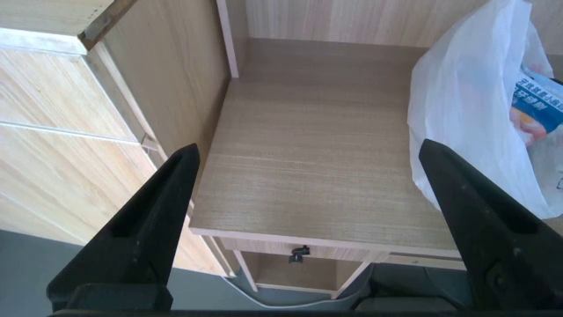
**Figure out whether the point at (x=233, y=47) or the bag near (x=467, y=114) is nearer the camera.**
bag near (x=467, y=114)

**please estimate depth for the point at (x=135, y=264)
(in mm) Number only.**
77

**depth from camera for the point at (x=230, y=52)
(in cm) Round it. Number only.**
53

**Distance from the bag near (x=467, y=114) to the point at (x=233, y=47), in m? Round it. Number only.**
0.39

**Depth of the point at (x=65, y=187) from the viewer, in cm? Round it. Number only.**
52

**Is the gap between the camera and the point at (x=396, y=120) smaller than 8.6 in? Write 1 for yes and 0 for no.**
0

